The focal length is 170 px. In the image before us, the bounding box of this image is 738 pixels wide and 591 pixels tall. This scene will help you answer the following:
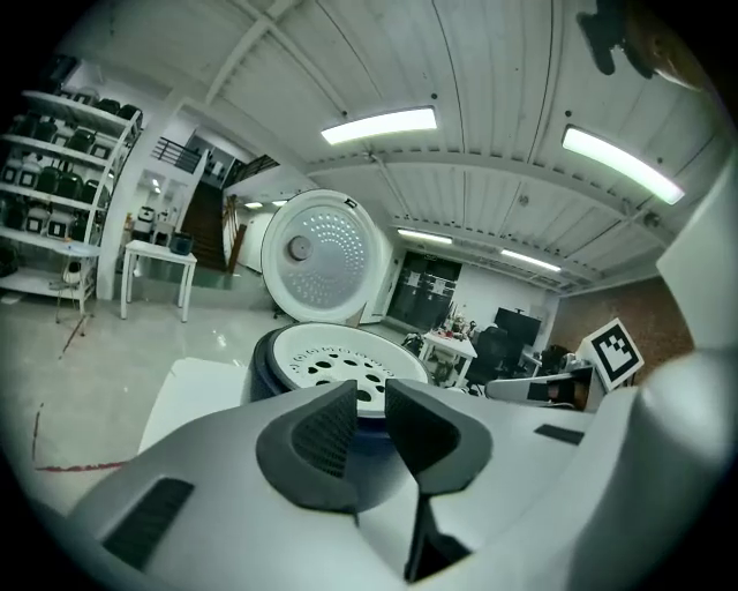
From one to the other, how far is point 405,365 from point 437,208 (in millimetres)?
3410

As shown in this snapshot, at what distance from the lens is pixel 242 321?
85.82 inches

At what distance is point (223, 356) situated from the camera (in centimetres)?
134.8

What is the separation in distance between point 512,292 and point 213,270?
7552 millimetres

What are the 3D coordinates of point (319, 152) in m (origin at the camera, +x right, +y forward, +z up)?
(-0.815, 2.301, 2.296)

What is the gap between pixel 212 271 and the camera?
10.598 feet

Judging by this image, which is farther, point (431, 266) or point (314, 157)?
point (431, 266)

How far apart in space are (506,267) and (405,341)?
337.2 centimetres

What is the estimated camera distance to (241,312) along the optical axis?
2.430 metres

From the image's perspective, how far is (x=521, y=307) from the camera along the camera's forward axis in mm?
3777

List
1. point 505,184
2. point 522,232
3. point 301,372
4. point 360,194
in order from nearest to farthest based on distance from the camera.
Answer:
1. point 301,372
2. point 505,184
3. point 522,232
4. point 360,194

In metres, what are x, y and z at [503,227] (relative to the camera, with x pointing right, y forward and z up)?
(2.432, 2.622, 1.225)

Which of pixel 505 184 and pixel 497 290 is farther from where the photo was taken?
pixel 497 290

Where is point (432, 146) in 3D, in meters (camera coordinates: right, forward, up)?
(0.733, 1.609, 1.746)

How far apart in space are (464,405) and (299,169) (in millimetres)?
3650

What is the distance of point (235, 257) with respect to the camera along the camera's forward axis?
11.884 ft

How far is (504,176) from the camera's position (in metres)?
1.393

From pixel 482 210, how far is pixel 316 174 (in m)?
2.933

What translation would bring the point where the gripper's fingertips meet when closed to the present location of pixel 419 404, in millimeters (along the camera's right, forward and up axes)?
(16, -34, -1)

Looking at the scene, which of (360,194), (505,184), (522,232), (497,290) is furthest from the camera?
(497,290)

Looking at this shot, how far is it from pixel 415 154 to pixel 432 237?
5.713 ft

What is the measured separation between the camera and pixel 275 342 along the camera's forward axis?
0.207 m

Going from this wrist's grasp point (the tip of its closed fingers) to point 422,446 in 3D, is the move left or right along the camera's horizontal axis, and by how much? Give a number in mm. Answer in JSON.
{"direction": "right", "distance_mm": 18}

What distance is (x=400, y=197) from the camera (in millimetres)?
3010

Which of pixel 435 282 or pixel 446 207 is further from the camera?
pixel 435 282

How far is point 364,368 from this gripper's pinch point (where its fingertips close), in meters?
0.182

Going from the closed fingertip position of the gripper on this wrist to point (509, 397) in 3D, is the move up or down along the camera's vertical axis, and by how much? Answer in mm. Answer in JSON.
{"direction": "down", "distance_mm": 59}
